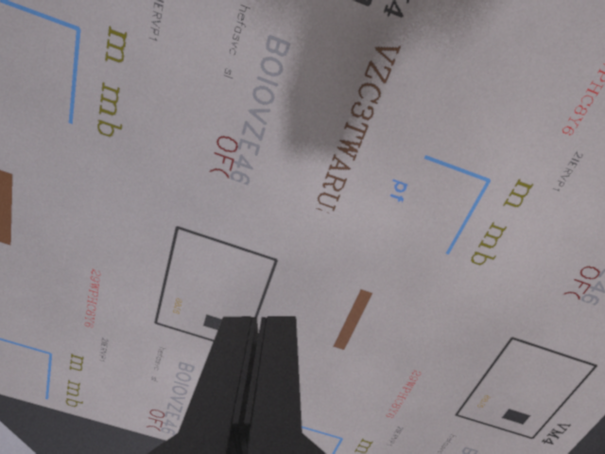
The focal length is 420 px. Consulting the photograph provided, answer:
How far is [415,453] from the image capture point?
16.6 centimetres

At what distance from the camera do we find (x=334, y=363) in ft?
0.490

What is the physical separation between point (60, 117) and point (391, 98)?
0.300 feet

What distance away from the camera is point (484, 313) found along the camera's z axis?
0.442 ft

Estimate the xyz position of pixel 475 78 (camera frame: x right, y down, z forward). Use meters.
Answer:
(0.044, -0.038, 0.104)

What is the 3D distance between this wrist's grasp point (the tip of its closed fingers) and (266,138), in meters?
0.054

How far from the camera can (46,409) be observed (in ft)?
0.566

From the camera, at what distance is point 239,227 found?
129 mm

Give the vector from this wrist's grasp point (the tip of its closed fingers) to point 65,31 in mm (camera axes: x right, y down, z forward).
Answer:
(-51, -76, 13)

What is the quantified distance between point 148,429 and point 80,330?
53mm

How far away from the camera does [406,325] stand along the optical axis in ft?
0.457

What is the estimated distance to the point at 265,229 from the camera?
0.128m

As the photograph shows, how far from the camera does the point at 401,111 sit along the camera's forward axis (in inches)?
4.31

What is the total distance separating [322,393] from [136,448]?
0.284 feet

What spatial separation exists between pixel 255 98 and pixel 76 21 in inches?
1.90

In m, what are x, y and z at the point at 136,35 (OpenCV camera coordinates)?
(-0.042, -0.049, 0.107)

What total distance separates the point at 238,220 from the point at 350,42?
0.059 meters

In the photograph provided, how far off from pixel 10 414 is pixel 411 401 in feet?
0.532

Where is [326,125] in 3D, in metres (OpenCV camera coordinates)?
(0.007, -0.028, 0.113)

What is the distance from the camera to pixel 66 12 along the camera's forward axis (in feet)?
0.350
